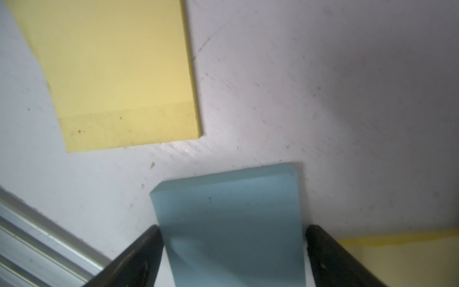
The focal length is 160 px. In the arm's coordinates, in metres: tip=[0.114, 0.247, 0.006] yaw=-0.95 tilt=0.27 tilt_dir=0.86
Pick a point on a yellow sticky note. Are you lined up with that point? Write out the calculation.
Yellow sticky note: pixel (110, 51)
Where the gripper would land: (231, 234)
Error right in the picture ≈ -0.061 m
Error up in the picture ≈ 0.093 m
Picture right, in the arm's axes = (cos(yaw), sin(yaw)) = (cos(-0.95), sin(-0.95)) = (0.582, -0.813)
Picture up, in the arm's axes = (-sin(yaw), cos(yaw)) = (0.813, 0.582)
Move = error right × picture right + error up × picture up = -0.061 × (0.582, -0.813) + 0.093 × (0.813, 0.582) = (0.040, 0.104) m
New position = tip + move = (0.114, 0.247) + (0.040, 0.104) = (0.154, 0.351) m
Distance to move = √(0.040² + 0.104²) = 0.111 m
Lined up (within 0.02 m)? 0.111 ≥ 0.02, so no
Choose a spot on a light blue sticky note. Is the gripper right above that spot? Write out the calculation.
Light blue sticky note: pixel (228, 216)
Where the gripper would land: (231, 234)
Error right in the picture ≈ -0.001 m
Error up in the picture ≈ 0.016 m
Picture right, in the arm's axes = (cos(yaw), sin(yaw)) = (cos(-0.95), sin(-0.95)) = (0.582, -0.813)
Picture up, in the arm's axes = (-sin(yaw), cos(yaw)) = (0.813, 0.582)
Move = error right × picture right + error up × picture up = -0.001 × (0.582, -0.813) + 0.016 × (0.813, 0.582) = (0.012, 0.010) m
New position = tip + move = (0.114, 0.247) + (0.012, 0.010) = (0.126, 0.257) m
Distance to move = √(0.012² + 0.010²) = 0.016 m
Lined up (within 0.02 m)? 0.016 < 0.02, so yes
